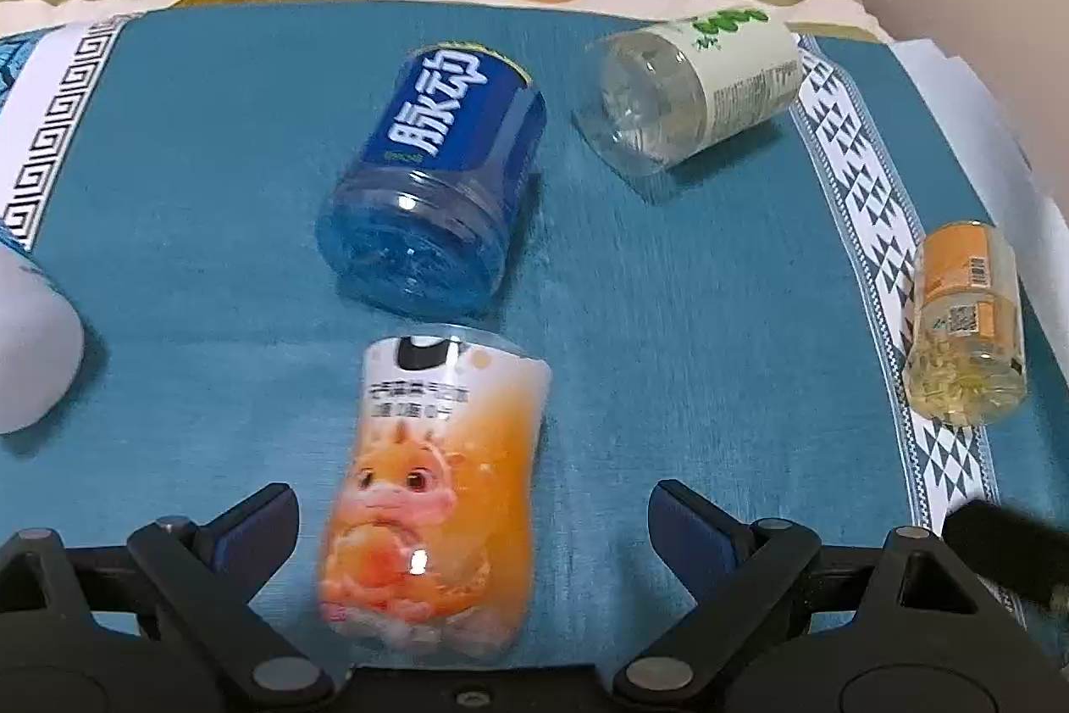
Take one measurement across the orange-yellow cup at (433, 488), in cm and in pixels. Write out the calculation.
Real size ~ 5.0 cm
Edges: (348, 470), (528, 509)
Size in pixels = sqrt((528 - 348)**2 + (509 - 470)**2) = 184 px
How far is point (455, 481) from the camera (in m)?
0.157
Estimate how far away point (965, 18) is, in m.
0.615
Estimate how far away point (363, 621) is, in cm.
14.8
